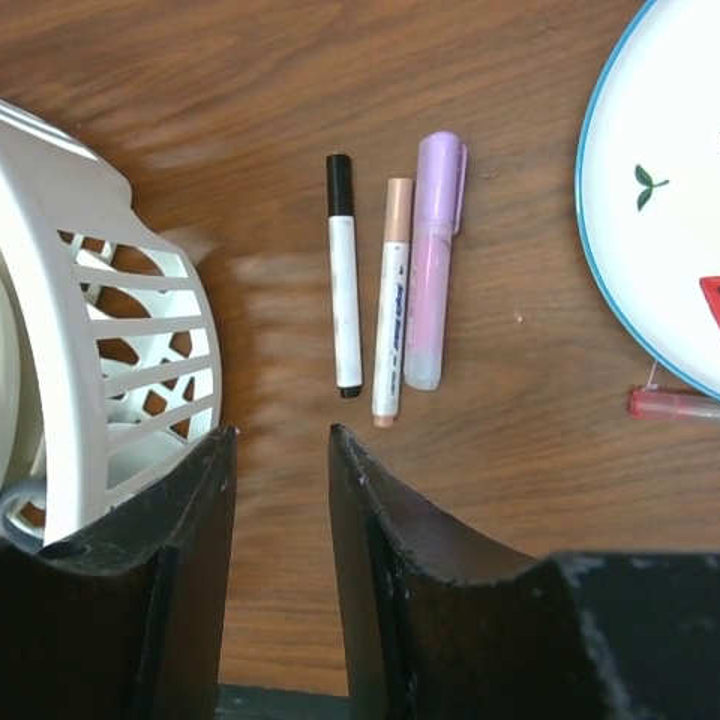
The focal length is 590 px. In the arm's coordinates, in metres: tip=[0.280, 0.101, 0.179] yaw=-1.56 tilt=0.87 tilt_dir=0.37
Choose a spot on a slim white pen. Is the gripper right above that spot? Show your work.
Slim white pen: at (338, 164)
Where the gripper would land: (403, 382)
Gap right in the image ≈ -0.033 m
Gap up in the image ≈ 0.107 m
Image right, in the arm's axes = (cos(yaw), sin(yaw)) = (cos(-1.56), sin(-1.56)) = (0.011, -1.000)
Image up, in the arm's axes = (-sin(yaw), cos(yaw)) = (1.000, 0.011)
Move = gap right × image right + gap up × image up = -0.033 × (0.011, -1.000) + 0.107 × (1.000, 0.011) = (0.107, 0.034) m
Goal = tip + move = (0.280, 0.101) + (0.107, 0.034) = (0.387, 0.135) m
Distance to move = √(0.107² + 0.034²) = 0.112 m
Lined up (within 0.02 m)? 0.112 ≥ 0.02, so no
